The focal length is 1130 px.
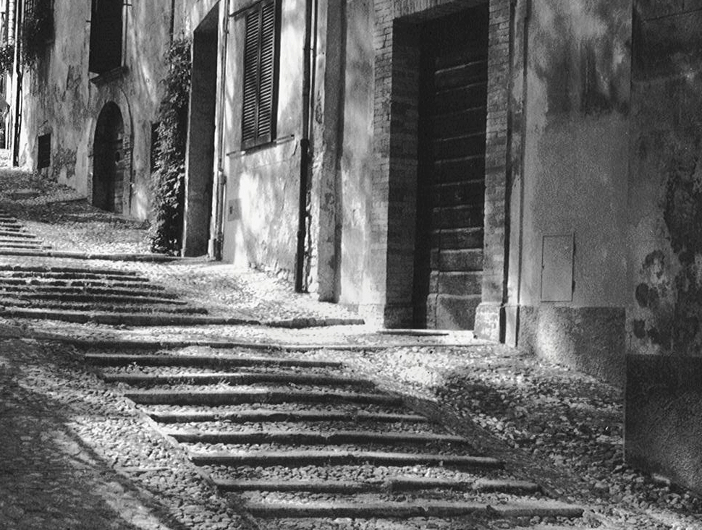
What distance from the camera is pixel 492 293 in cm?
943

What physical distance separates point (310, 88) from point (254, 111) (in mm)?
1796

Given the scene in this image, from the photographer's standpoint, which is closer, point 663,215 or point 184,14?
point 663,215

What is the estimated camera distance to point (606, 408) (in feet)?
24.8

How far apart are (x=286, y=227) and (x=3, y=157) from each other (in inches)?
593

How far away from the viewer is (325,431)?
6.62 meters

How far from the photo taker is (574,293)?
28.4ft

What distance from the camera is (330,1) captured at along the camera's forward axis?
11599mm

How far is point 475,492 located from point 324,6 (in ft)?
22.5

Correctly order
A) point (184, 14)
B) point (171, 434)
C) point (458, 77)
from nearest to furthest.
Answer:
point (171, 434), point (458, 77), point (184, 14)

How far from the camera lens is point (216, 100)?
1485 centimetres

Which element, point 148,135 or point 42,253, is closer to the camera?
point 42,253

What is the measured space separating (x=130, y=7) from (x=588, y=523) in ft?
50.2

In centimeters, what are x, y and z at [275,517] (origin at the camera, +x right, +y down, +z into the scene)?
(-36, 121, 540)

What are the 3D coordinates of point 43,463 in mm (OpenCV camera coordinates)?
(-1498, 965, 5463)

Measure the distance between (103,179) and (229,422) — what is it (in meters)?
13.9

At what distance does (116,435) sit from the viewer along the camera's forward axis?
600cm

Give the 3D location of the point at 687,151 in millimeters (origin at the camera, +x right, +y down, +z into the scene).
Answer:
(1909, -646, 6451)

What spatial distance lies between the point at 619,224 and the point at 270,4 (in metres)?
6.28

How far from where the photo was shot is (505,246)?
30.6ft

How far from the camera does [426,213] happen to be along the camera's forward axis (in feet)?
35.4

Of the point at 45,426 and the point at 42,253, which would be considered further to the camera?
the point at 42,253

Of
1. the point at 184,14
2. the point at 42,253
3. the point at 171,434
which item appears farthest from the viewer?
the point at 184,14
